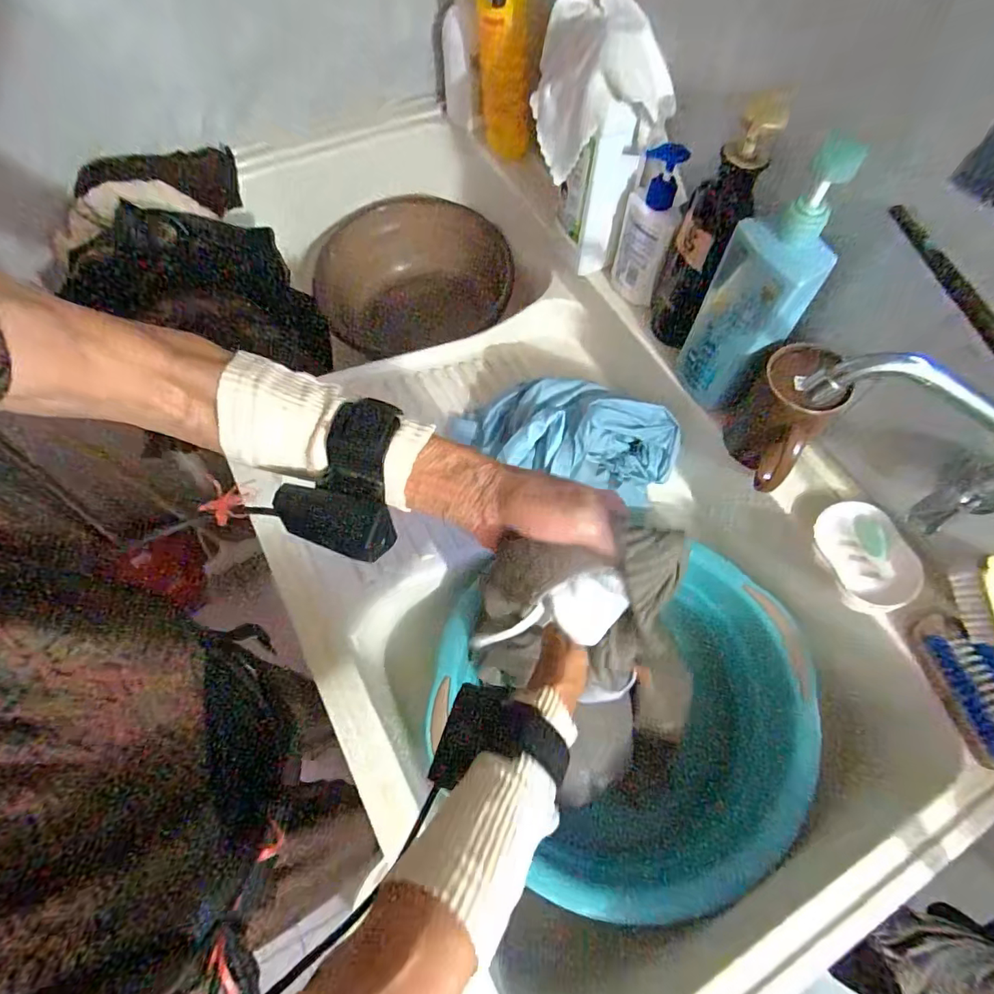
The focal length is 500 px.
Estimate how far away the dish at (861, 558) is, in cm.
50.5
